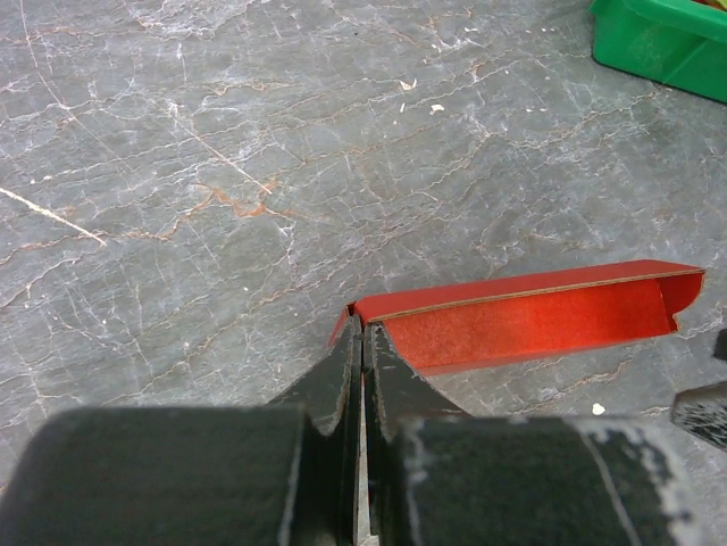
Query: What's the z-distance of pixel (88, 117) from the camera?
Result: Approximately 24.9 centimeters
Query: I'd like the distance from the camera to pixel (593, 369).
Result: Approximately 24.6 centimeters
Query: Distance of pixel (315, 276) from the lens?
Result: Approximately 23.9 centimeters
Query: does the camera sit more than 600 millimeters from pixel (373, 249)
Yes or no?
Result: No
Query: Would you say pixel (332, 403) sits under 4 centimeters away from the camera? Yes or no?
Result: No
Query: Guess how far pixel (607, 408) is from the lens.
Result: Approximately 24.0 centimeters
